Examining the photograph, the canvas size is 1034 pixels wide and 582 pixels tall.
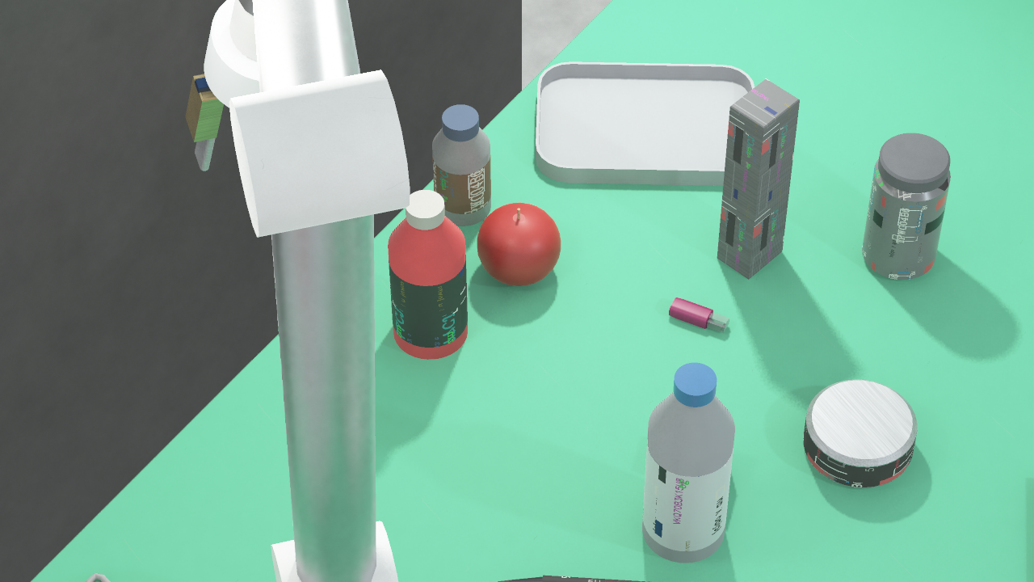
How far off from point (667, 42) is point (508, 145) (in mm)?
192

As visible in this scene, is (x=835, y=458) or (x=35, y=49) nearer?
(x=835, y=458)

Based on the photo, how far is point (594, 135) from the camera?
2.133 meters

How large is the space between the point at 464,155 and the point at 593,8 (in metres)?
1.526

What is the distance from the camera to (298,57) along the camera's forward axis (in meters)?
1.282

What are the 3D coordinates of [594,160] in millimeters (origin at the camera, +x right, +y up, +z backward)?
(66, 112, -2113)

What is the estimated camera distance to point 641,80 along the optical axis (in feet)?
7.145

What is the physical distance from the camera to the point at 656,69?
7.128ft

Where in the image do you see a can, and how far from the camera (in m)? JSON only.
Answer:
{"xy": [859, 433], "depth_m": 1.877}

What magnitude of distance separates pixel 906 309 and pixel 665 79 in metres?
0.325

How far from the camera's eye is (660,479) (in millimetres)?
1778

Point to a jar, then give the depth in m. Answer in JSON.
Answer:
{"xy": [906, 206], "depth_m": 1.953}

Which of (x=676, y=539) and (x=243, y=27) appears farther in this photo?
(x=676, y=539)

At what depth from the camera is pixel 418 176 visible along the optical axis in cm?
275.2

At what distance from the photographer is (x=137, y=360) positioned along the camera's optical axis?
2.412 m

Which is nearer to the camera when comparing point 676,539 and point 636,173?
point 676,539

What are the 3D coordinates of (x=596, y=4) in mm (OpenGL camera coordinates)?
(113, 408, -3505)

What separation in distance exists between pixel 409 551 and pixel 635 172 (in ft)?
1.382

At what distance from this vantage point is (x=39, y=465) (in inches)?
92.34
